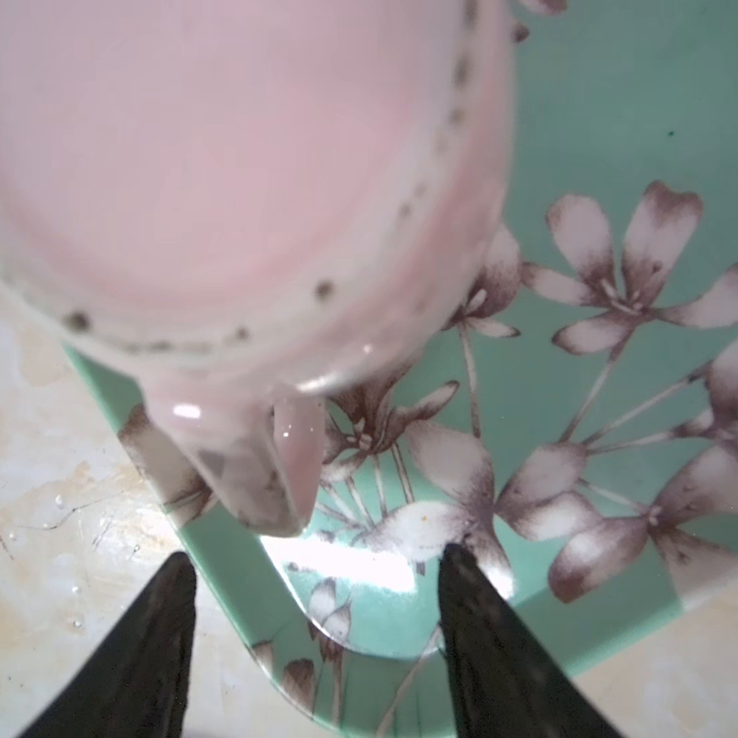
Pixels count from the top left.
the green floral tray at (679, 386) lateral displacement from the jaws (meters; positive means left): -0.104
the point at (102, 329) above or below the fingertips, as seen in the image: above
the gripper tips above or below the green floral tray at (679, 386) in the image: below
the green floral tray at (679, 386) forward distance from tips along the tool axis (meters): 0.042
